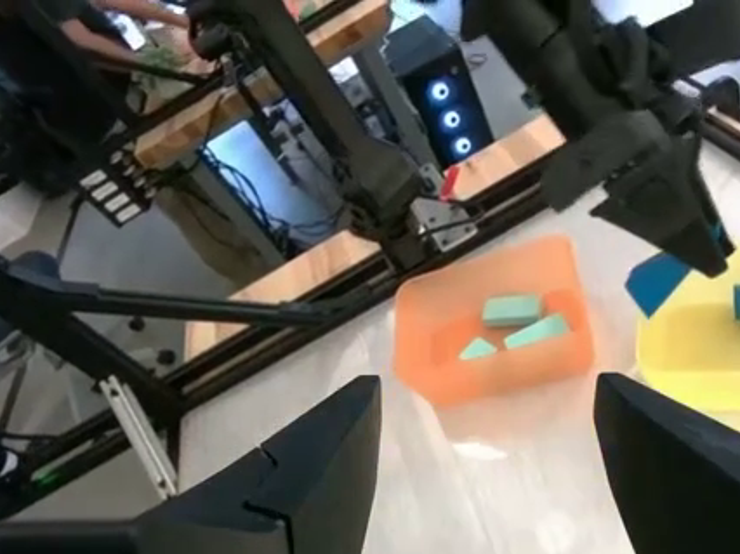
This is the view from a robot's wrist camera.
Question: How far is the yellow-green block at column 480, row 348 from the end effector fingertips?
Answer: 0.44m

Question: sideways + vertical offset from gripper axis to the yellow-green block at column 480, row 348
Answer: 0.02m right, 0.17m down

